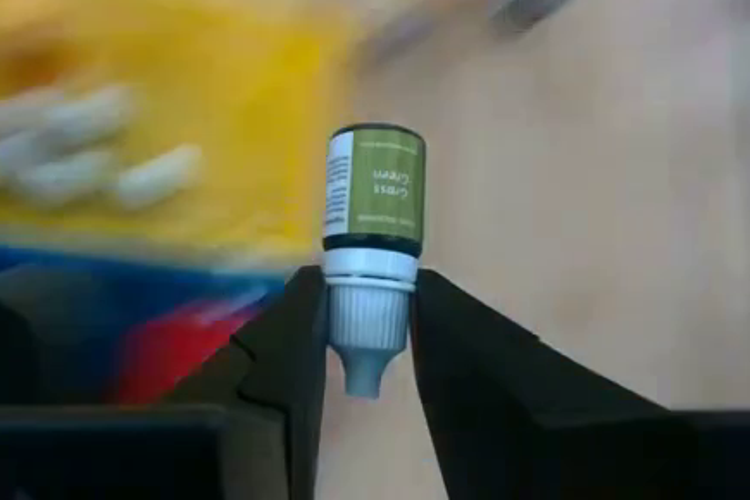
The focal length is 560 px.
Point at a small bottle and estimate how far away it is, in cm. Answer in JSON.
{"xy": [375, 149], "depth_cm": 10.2}
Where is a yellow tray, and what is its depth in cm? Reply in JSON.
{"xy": [226, 54], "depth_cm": 27.2}
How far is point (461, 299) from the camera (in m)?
0.090
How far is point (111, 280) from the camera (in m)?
0.208
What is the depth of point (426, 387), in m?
0.092
